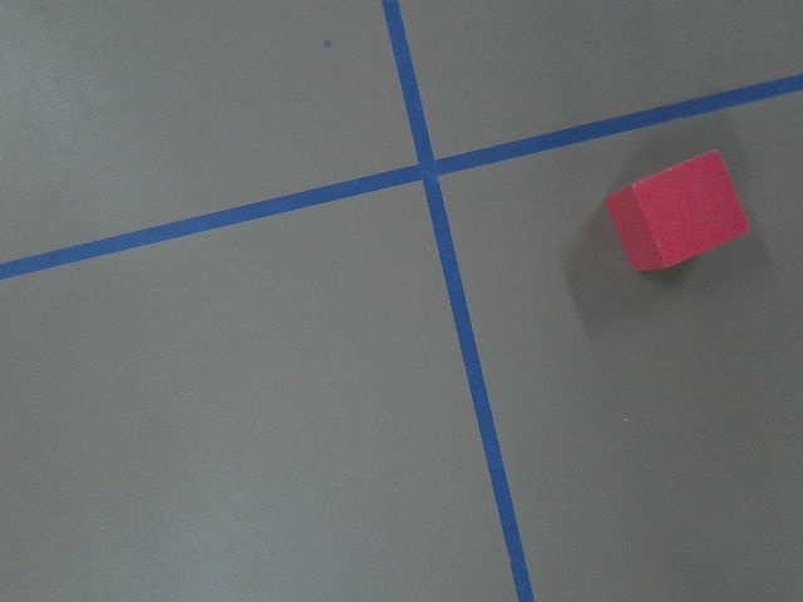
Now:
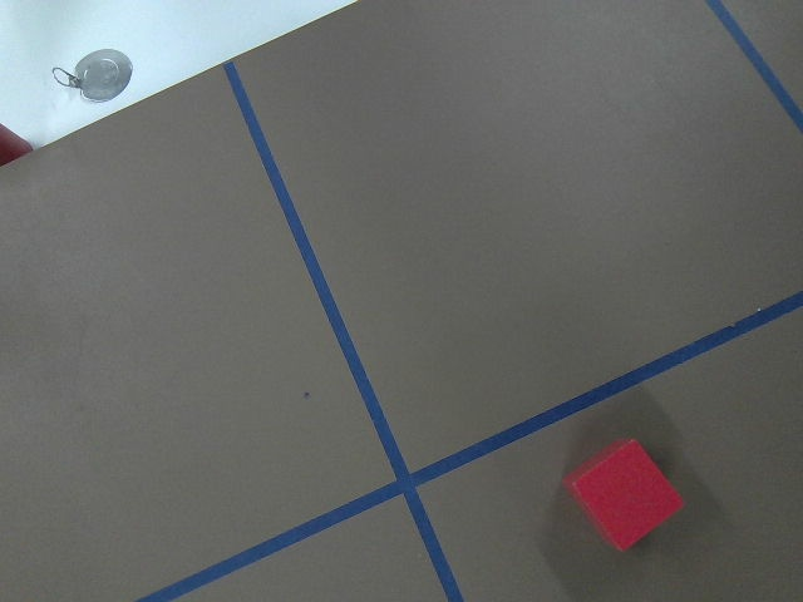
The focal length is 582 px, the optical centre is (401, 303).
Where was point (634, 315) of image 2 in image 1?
[743, 25]
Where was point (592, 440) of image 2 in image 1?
[652, 162]
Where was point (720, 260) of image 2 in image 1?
out of view
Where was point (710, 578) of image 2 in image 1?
[734, 328]
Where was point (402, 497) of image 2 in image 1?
[420, 183]
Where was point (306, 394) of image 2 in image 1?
[328, 43]
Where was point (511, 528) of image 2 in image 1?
[535, 239]
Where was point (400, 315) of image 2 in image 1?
out of view
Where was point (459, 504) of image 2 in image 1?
[484, 203]
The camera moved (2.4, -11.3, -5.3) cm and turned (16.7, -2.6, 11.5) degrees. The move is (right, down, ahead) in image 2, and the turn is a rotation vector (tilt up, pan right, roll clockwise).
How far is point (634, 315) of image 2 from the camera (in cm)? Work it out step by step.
Same point in image 1: (743, 25)
Lens distortion: small
Without the rotation = (743, 25) rotated by (-16.7, 2.6, -11.5) degrees = (700, 149)
Disparity in y = 149 − 315 = -166 px
Pixels from centre = 149 − 303 = -154 px
Depth = (focal length × move down − pixels from centre × move ahead) ÷ disparity = (582 × (-11.3) − (-154) × (-5.3)) ÷ (-166) = (-6576.6 − 816.2) ÷ (-166) = -7392.8 ÷ (-166) = 44.5 cm
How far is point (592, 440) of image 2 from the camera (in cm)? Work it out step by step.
Same point in image 1: (652, 162)
Lens distortion: small
Without the rotation = (652, 162) rotated by (-16.7, 2.6, -11.5) degrees = (657, 284)
Disparity in y = 284 − 440 = -156 px
Pixels from centre = 284 − 303 = -19 px
Depth = (focal length × move down − pixels from centre × move ahead) ÷ disparity = (582 × (-11.3) − (-19) × (-5.3)) ÷ (-156) = (-6576.6 − 100.7) ÷ (-156) = -6677.3 ÷ (-156) = 42.8 cm
